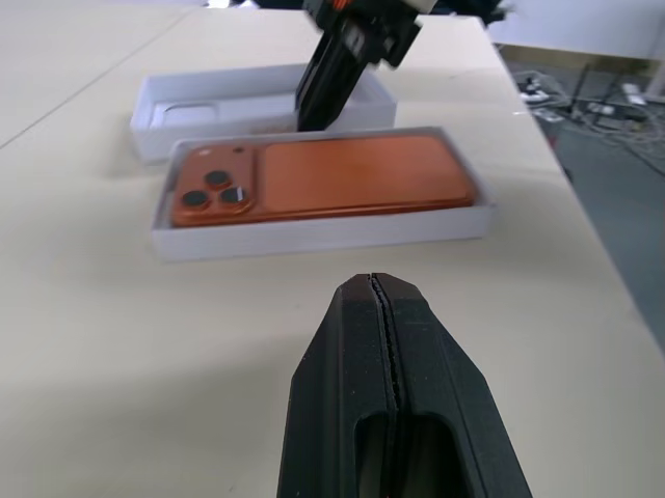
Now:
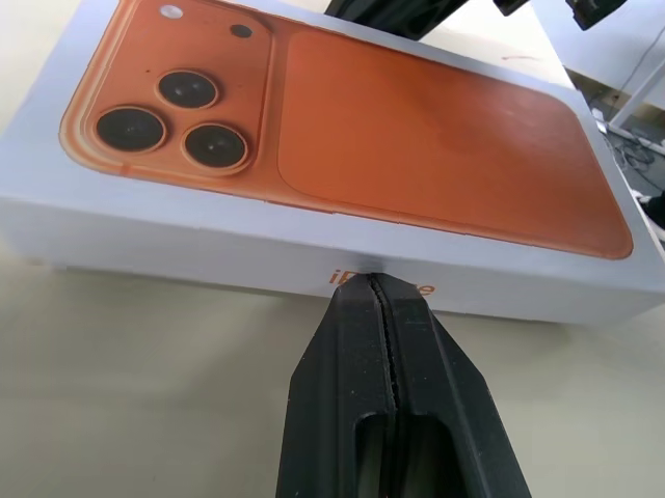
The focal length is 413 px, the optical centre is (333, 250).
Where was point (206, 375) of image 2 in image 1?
[262, 287]
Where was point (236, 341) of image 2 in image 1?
[276, 272]
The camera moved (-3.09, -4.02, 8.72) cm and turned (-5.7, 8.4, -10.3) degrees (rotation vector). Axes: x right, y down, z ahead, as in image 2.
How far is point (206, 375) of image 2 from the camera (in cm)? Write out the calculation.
In image 1: (262, 287)
Lens distortion: small
Without the rotation = (262, 287) rotated by (5.7, -8.4, 10.3) degrees = (196, 227)
Disparity in y = 227 - 375 = -148 px
Pixels from centre = 227 - 250 = -23 px
Depth = (focal length * move down - pixels from centre * move ahead) / disparity = (413 * (-4.02) - (-23) * 8.72) / (-148) = (-1660.26 - (-200.56)) / (-148) = -1459.7 / (-148) = 9.9 cm
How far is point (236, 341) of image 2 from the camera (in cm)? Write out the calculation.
In image 1: (276, 272)
Lens distortion: small
Without the rotation = (276, 272) rotated by (5.7, -8.4, 10.3) degrees = (213, 215)
Disparity in y = 215 - 341 = -126 px
Pixels from centre = 215 - 250 = -35 px
Depth = (focal length * move down - pixels from centre * move ahead) / disparity = (413 * (-4.02) - (-35) * 8.72) / (-126) = (-1660.26 - (-305.2)) / (-126) = -1355.06 / (-126) = 10.8 cm
